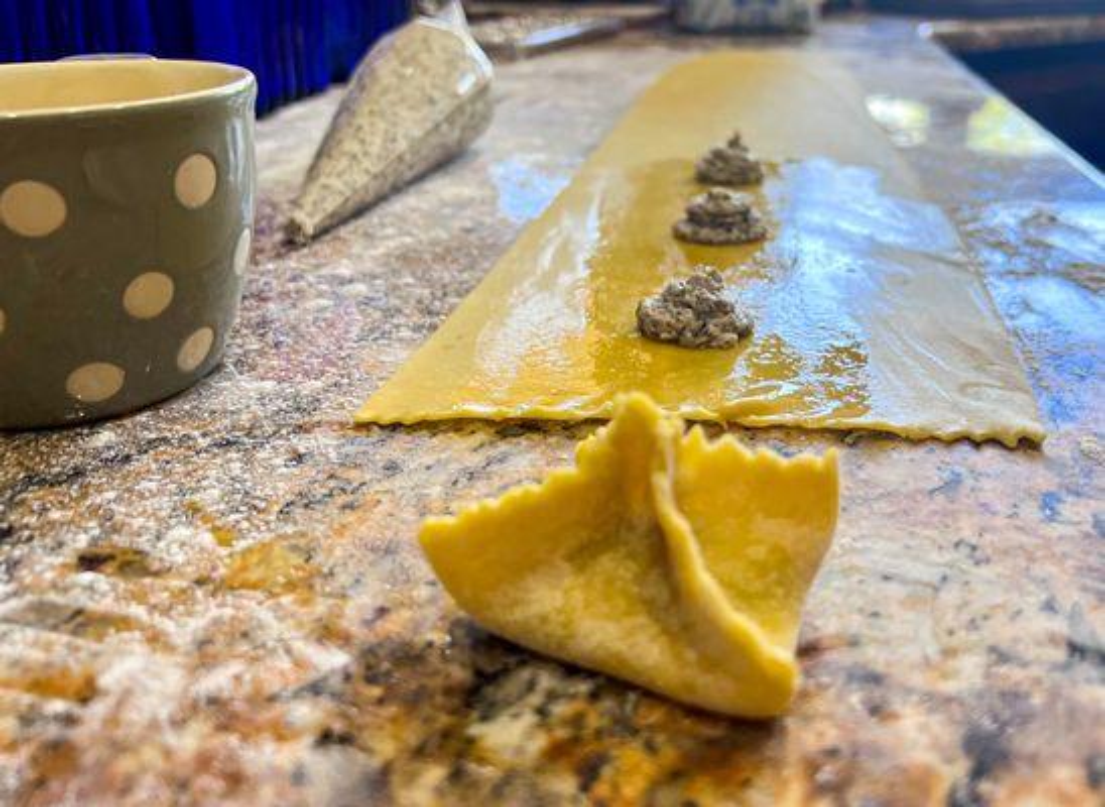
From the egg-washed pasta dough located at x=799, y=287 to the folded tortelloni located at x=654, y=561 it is 15.7 centimeters.
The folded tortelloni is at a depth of 23.8 centimeters.
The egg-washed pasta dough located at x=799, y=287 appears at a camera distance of 38.0 centimeters.
